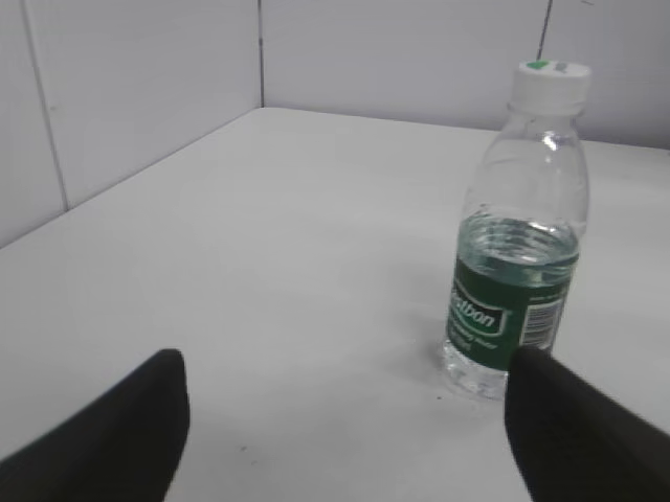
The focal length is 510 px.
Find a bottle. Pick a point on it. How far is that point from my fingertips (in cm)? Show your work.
Where the fingertips would meet: pixel (346, 385), depth ≈ 12.0 cm
Bottle: pixel (521, 229), depth ≈ 24.9 cm
Forward = object depth − fingertip depth = 24.9 − 12.0 = 12.9 cm
Right of the fingertips ≈ 8.7 cm
Down from the fingertips ≈ -3.7 cm
Distance = √(forward² + right² + down²) = √(12.9² + 8.7² + (-3.7)²) = 16.0 cm
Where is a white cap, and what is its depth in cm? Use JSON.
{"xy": [550, 88], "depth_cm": 22.4}
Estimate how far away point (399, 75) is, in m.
0.78
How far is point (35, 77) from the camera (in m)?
0.42
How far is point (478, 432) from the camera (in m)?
0.27
